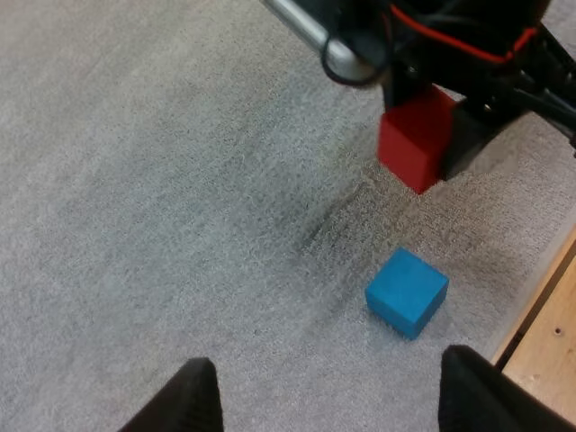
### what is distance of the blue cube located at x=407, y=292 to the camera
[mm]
Looks like 357 millimeters.

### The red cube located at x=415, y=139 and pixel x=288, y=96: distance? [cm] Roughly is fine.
Somewhere around 23 centimeters.

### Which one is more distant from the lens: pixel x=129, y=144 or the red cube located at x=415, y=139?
Pixel x=129, y=144 is further.

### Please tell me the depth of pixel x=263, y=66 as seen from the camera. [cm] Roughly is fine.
It's roughly 53 centimeters from the lens.

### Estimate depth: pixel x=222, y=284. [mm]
I'd say 431 millimeters.

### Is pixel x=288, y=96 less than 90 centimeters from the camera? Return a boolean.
True

